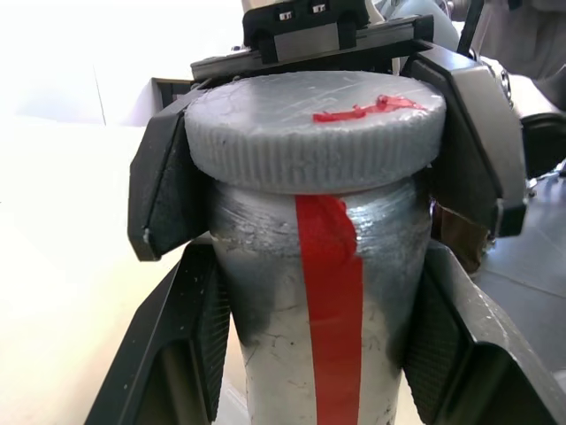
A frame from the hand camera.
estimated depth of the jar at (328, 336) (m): 0.065
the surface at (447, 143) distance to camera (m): 0.062
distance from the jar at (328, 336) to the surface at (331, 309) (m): 0.007
